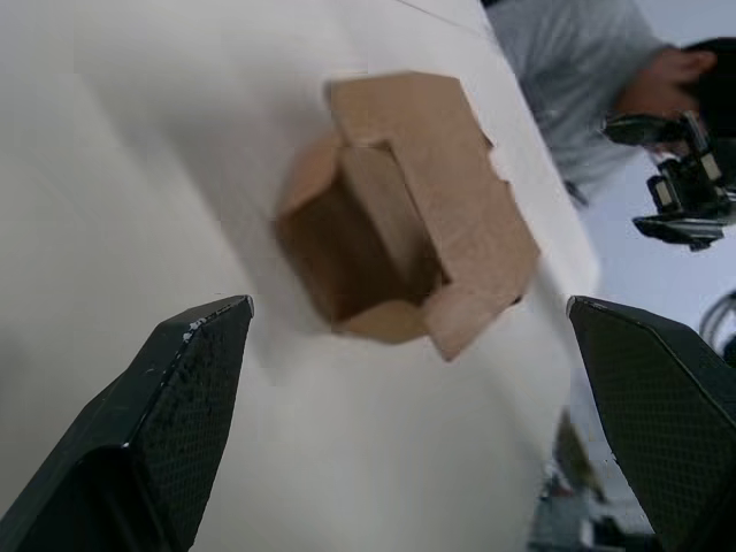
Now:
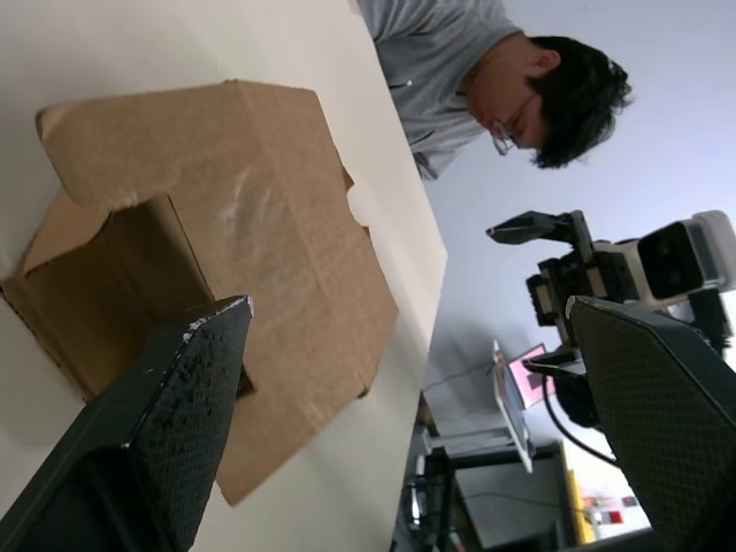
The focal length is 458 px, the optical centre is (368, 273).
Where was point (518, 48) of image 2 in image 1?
[667, 61]
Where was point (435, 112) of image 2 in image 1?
[583, 138]
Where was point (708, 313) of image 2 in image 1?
out of view
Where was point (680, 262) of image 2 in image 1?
out of view
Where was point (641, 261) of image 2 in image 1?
out of view
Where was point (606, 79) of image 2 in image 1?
out of view
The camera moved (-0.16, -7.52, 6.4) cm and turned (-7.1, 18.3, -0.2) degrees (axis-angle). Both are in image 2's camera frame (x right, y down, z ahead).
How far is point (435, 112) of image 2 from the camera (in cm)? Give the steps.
Match in image 1: (583, 138)
Lens distortion: small
With the camera's turn undone = (583, 138) rotated by (7.1, -18.3, 0.2) degrees = (429, 89)
Disparity in y = 89 − 112 = -23 px
Pixels from centre = 89 − 273 = -184 px
Depth = (focal length × move down − pixels from centre × move ahead) / disparity = (458 × (-7.52) − (-184) × 6.4) / (-23) = (-3444.16 − (-1177.6)) / (-23) = -2266.56 / (-23) = 98.5 cm
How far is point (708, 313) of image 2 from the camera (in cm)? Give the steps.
Match in image 1: out of view, so can't triangulate
Depth ≈ 24.0 cm
